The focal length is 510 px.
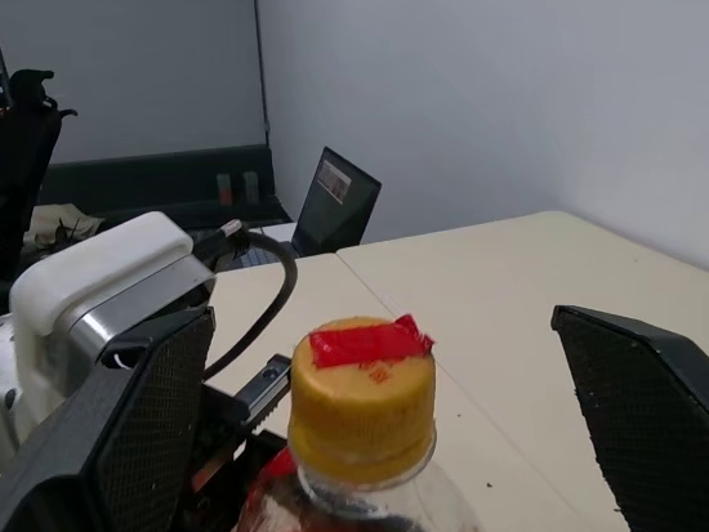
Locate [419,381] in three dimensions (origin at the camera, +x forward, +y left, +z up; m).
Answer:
(0.095, -0.012, -0.022)

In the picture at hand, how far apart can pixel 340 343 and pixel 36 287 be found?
0.252 ft

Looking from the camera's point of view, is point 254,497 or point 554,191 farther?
point 554,191

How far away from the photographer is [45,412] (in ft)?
0.454

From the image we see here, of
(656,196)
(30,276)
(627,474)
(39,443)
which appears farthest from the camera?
(656,196)

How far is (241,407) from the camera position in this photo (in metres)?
0.155

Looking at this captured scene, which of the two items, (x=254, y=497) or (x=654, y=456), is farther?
(x=254, y=497)

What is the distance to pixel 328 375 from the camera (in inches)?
3.73

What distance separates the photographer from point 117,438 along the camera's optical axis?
0.061 metres

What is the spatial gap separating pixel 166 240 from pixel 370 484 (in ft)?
0.271

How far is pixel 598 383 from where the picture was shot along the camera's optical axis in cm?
8.9

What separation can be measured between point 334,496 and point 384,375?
0.031 meters

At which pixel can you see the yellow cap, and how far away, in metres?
(362,396), 0.091 metres

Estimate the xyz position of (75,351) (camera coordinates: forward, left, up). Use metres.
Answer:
(0.120, 0.067, -0.021)

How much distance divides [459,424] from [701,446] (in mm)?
343

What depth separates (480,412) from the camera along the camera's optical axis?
0.403 meters

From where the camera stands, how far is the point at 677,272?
619mm

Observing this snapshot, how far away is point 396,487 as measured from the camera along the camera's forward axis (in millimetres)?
102
